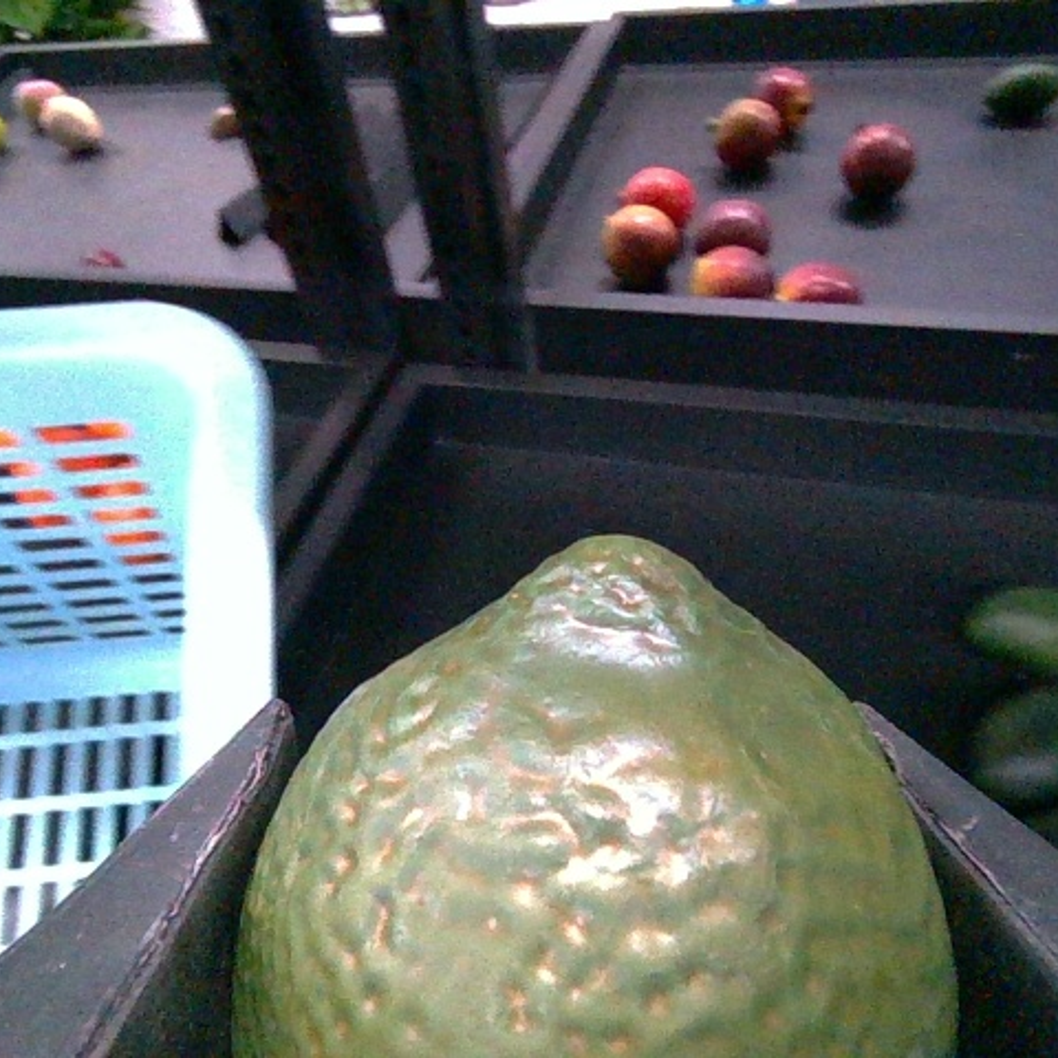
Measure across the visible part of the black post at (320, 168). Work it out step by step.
True size ≈ 8.6 cm
Edges: (261, 187), (360, 156)
Size in pixels = √((360 − 261)² + (187 − 156)²) = 104 px
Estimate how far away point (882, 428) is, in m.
0.66
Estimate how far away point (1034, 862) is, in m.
0.07
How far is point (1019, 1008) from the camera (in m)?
0.07
